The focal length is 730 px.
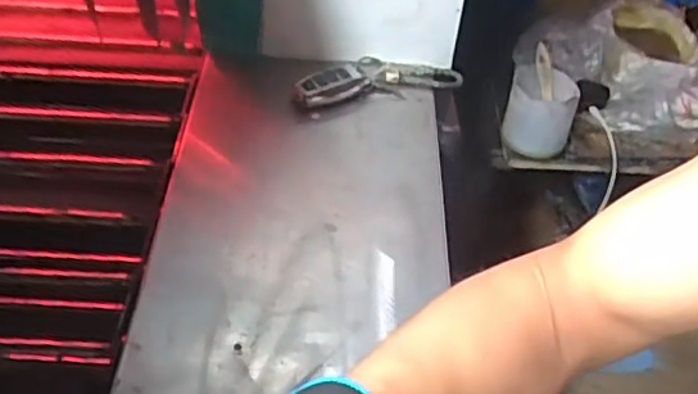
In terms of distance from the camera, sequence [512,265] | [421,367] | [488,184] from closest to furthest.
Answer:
[421,367]
[512,265]
[488,184]

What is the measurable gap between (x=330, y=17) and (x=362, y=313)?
0.358m

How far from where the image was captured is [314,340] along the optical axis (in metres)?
0.522

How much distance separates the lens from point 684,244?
1.098 feet

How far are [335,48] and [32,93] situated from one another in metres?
0.339

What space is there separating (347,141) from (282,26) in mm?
161

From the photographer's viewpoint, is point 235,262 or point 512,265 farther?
point 235,262

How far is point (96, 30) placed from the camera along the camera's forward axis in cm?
86.1

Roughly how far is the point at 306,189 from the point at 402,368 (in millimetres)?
311

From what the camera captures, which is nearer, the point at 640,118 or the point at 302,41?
the point at 302,41

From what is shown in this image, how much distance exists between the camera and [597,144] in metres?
1.023

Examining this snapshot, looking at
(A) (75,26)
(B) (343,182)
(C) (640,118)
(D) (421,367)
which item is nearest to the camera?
(D) (421,367)

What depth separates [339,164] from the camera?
0.654 m

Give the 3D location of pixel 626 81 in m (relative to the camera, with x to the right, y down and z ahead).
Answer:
(0.406, -0.169, 1.056)

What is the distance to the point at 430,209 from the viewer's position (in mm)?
624

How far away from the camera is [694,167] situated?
348mm

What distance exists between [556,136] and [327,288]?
1.795 feet

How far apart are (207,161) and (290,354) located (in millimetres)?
194

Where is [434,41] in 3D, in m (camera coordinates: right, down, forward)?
(0.094, -0.170, 0.793)

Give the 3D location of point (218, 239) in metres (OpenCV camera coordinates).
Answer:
(-0.103, 0.033, 0.577)

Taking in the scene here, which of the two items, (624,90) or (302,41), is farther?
(624,90)

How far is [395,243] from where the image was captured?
23.79 inches

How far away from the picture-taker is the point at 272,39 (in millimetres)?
756
